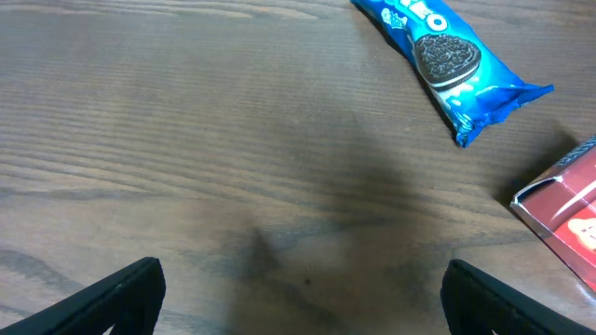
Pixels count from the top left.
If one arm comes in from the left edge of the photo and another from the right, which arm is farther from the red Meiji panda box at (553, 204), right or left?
Left
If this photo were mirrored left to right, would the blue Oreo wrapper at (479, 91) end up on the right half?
No
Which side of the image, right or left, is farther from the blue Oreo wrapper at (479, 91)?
Left
